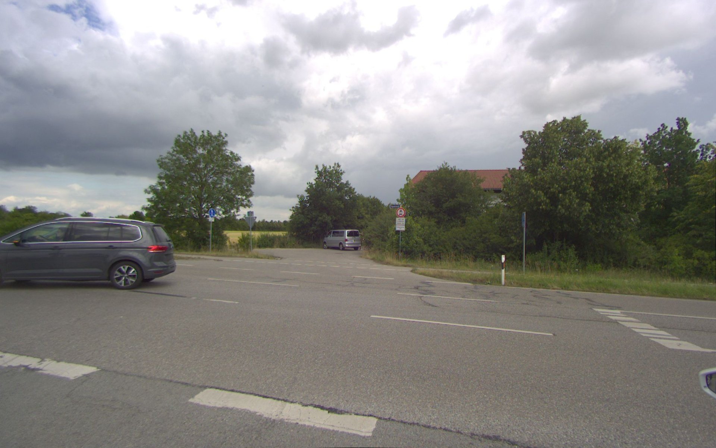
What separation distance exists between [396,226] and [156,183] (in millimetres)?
16640

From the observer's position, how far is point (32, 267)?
8.30 m

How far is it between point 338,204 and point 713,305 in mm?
32422

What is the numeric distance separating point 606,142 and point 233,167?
24.1 meters

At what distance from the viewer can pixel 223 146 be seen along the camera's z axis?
95.8 feet

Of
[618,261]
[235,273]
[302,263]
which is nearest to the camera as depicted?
[235,273]

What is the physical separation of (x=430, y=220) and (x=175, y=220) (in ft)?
60.6

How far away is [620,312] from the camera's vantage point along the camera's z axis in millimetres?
7811

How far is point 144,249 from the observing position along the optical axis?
8.89 m

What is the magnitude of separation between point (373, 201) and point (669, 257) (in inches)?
1930

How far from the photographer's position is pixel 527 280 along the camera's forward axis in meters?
12.9

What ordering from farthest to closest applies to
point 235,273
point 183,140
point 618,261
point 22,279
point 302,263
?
point 183,140, point 618,261, point 302,263, point 235,273, point 22,279

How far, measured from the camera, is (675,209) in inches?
788

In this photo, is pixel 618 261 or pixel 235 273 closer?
pixel 235 273

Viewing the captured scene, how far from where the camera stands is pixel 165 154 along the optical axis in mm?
27324

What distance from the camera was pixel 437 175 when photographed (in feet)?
93.3

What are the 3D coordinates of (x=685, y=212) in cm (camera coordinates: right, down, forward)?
(1744, -72, 1969)

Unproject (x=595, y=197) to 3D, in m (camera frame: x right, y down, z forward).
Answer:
(12.27, -1.45, 19.21)

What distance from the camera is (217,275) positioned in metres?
11.6

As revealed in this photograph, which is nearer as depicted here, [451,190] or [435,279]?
[435,279]

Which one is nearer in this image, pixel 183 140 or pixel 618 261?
pixel 618 261

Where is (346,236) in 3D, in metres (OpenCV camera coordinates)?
(-1.35, 0.93, 35.12)

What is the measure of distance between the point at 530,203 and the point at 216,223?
20.9 meters
